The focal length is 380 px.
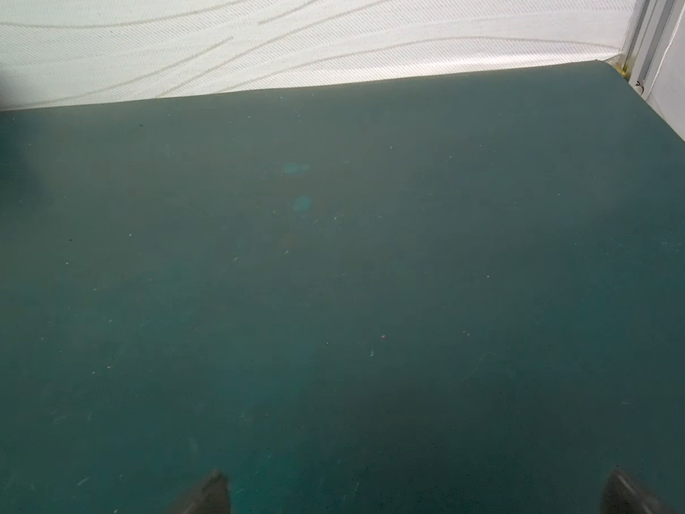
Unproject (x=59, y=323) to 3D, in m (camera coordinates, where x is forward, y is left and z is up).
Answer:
(0.243, 0.159, -0.037)

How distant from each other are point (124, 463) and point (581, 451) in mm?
203

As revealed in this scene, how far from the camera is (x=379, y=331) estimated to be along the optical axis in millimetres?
207

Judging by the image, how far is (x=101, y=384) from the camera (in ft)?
0.692

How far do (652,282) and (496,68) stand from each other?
286 millimetres

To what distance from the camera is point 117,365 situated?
0.218 meters

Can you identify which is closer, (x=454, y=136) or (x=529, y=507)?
(x=529, y=507)

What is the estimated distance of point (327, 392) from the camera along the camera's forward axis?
0.616ft

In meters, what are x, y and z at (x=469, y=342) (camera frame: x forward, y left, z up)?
(0.193, -0.069, -0.042)

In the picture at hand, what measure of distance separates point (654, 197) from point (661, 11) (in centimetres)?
24.0

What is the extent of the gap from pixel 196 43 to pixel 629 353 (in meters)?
0.446

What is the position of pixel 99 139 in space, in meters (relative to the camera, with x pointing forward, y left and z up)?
(0.394, 0.219, 0.099)

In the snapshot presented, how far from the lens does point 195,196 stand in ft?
1.028

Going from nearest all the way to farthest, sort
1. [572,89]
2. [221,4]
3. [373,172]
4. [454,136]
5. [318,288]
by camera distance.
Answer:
[318,288]
[373,172]
[454,136]
[572,89]
[221,4]

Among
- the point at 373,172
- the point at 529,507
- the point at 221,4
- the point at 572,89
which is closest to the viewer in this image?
the point at 529,507

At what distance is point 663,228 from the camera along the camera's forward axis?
8.89 inches

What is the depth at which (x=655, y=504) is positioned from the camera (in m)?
0.067

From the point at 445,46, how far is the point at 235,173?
24.5 cm

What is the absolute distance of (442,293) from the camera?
0.714ft

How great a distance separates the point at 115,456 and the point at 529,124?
36.5 cm

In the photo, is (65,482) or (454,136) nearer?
(65,482)

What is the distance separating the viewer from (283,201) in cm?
29.6
